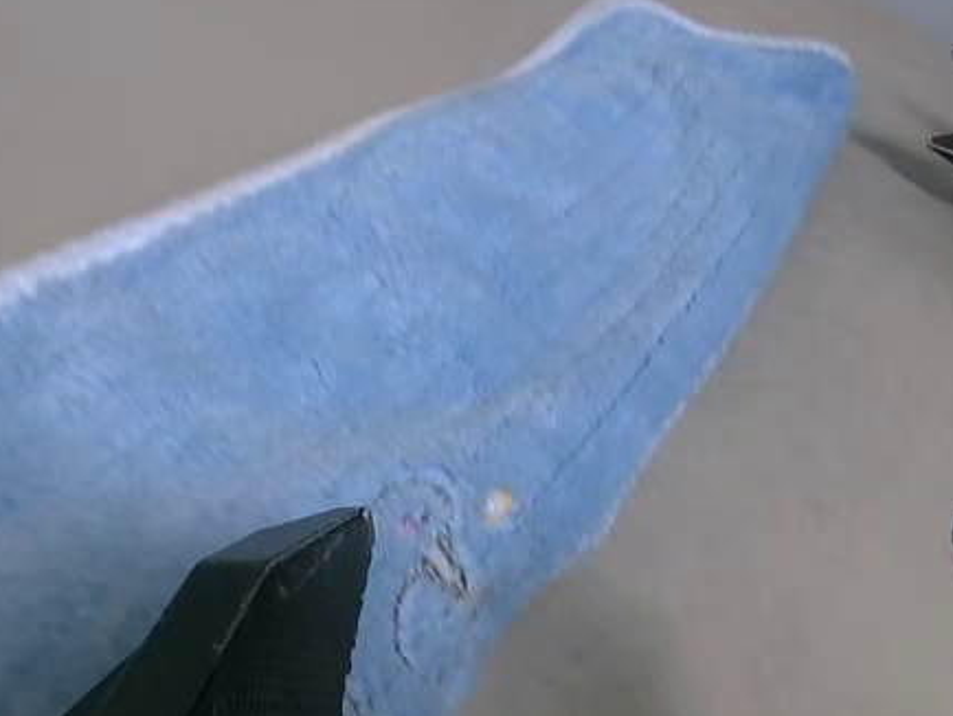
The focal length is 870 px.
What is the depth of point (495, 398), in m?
0.19
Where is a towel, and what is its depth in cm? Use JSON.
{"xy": [446, 321], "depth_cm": 19.8}
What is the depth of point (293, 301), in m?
0.18
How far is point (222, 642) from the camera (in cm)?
6.6
